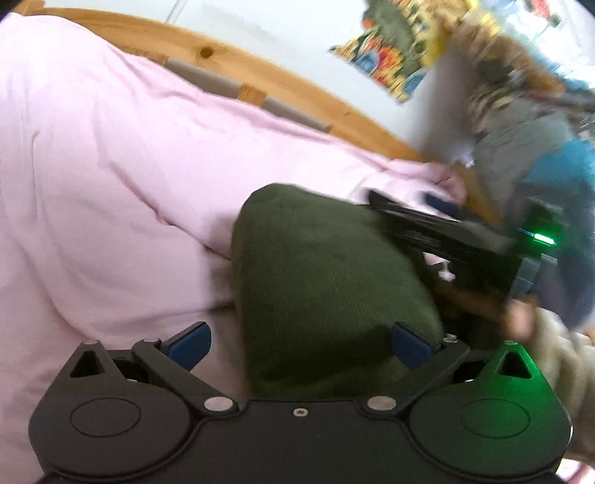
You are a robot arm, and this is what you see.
Question: Estimate the distance between the camera and the spot at (109,242). Measure in inches. Use a full sentence.
Answer: Relative to the camera, the spot at (109,242) sits at a depth of 7.9 inches.

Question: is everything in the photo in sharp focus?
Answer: no, the device and hand on the right are blurry.

Question: Please tell me the depth of the spot at (388,439) as seen from the camera. Measure in inches. Use a full sentence.
Answer: By my estimate, the spot at (388,439) is 1.9 inches from the camera.

Question: Range to the pink bedsheet at (104,179) in inches? Use a full sentence.
Answer: The distance from the camera to the pink bedsheet at (104,179) is 8.7 inches.

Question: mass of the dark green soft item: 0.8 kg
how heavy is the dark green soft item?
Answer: 0.8 kg

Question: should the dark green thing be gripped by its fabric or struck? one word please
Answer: gripped

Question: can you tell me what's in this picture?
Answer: a gripper camera is looking at a dark green, soft-looking bundle on pink bedding, with another gripper device on the right and a wooden bed frame behind.

